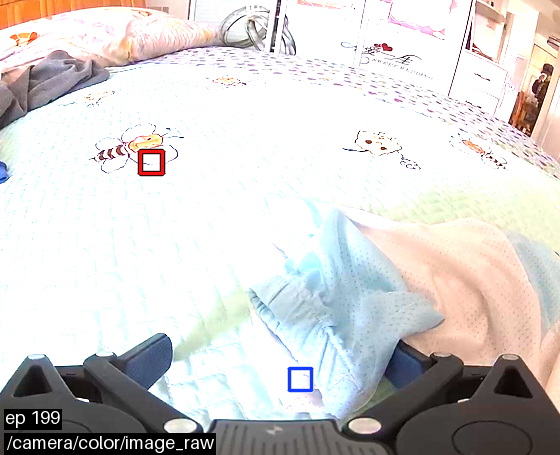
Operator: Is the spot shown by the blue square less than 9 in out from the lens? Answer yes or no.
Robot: Yes.
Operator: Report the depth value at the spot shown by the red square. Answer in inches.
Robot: Approximately 12.3 in.
